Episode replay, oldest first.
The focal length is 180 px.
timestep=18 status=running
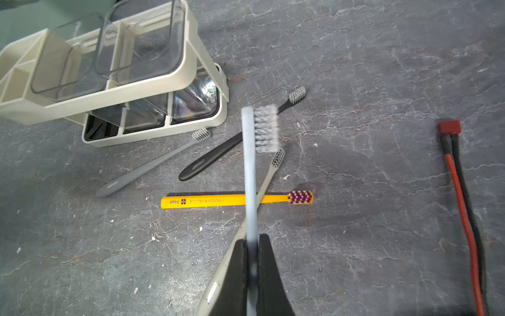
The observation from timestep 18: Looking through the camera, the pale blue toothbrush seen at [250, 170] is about 95 mm away.
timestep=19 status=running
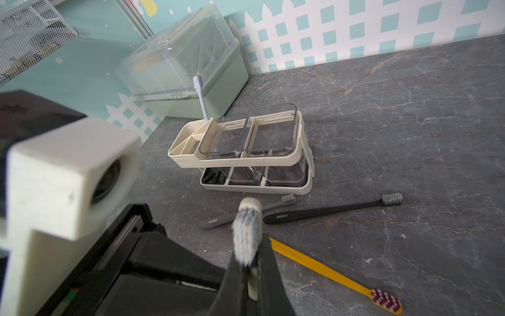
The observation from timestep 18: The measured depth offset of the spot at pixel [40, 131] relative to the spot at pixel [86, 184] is 60 mm.
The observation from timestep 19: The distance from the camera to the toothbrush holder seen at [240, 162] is 258 mm.
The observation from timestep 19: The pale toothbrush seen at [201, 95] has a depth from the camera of 288 mm.
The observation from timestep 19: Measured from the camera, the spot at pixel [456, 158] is 227 mm away.
